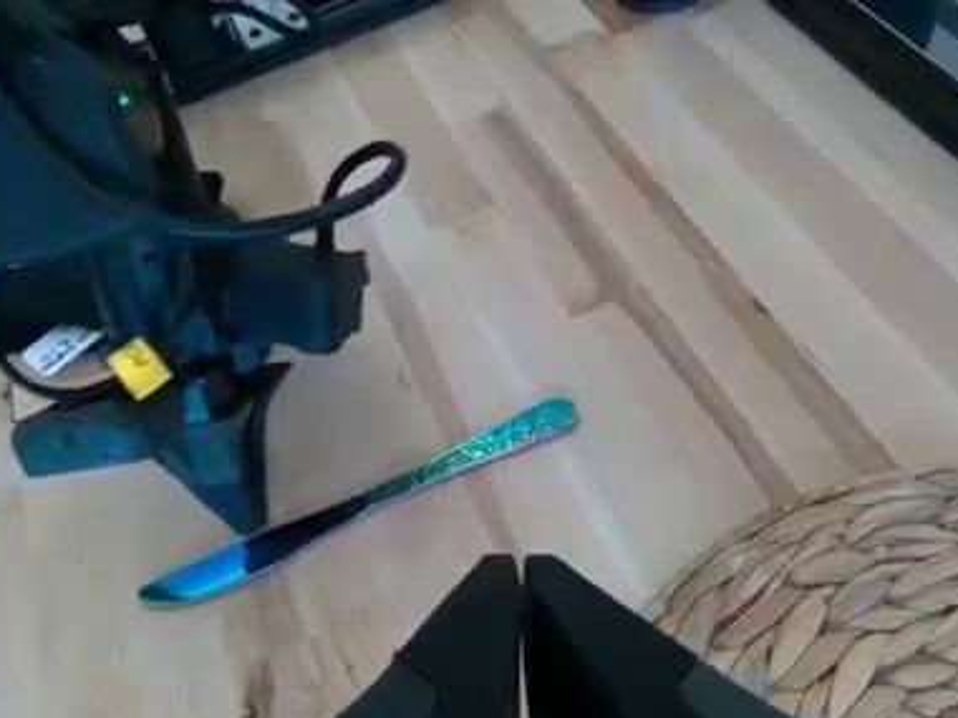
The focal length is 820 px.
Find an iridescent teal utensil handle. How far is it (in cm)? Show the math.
Pixel: (207, 578)
Opposite edges: (147, 605), (576, 410)
Span in the image = sqrt((576 - 147)^2 + (605 - 410)^2) = 471 px
Physical span ≈ 22.5 cm
Distance = focal length * physical span / span in the image = 820 * 22.5 / 471 = 39.2 cm
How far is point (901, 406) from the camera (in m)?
0.367
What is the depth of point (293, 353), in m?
0.453
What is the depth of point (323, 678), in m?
0.352
